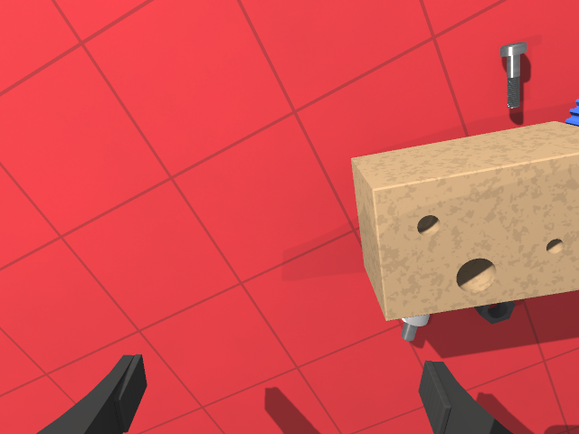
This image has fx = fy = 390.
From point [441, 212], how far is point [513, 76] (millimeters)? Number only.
56
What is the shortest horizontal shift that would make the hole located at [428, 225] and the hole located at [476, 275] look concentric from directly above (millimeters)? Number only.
24
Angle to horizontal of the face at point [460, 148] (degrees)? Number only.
90
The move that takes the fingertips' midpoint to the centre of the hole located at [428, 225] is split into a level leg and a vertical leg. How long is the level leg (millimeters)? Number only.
65
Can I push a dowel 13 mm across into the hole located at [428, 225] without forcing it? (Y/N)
N
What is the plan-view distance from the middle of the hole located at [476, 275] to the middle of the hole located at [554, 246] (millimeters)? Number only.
24
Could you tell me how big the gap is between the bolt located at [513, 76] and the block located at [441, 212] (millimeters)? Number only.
9
